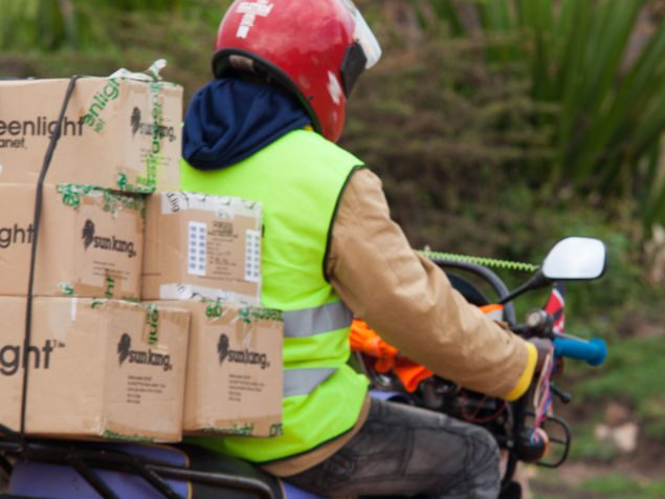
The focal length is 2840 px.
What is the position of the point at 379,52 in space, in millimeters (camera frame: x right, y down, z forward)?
(128, -535, 7735)

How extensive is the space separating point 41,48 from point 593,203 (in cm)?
557

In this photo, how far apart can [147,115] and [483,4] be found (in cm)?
1520

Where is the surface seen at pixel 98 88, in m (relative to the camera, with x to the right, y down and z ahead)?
(-0.50, -0.35, 6.13)

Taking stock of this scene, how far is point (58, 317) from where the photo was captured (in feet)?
18.8

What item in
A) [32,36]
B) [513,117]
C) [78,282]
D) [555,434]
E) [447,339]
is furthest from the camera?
[32,36]

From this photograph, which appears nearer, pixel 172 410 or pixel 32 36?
pixel 172 410

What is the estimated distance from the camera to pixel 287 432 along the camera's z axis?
6.58 meters

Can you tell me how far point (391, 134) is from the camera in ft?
61.8

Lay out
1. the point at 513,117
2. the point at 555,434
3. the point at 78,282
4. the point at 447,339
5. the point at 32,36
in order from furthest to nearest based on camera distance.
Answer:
1. the point at 32,36
2. the point at 513,117
3. the point at 555,434
4. the point at 447,339
5. the point at 78,282

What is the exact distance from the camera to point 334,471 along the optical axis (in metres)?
6.86

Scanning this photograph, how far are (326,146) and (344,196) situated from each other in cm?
24

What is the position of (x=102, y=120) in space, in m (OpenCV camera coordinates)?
(-0.49, -0.28, 6.10)

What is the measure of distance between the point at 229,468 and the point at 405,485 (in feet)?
2.91

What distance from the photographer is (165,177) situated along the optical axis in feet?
20.6

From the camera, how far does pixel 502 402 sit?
25.8ft

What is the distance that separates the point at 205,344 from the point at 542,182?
15836mm

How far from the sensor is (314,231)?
6.57 metres

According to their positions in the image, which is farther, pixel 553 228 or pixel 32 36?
pixel 32 36

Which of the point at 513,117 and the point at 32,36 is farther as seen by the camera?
the point at 32,36

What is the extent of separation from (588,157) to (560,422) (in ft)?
44.9

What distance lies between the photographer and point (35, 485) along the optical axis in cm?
630

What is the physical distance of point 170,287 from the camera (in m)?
6.16
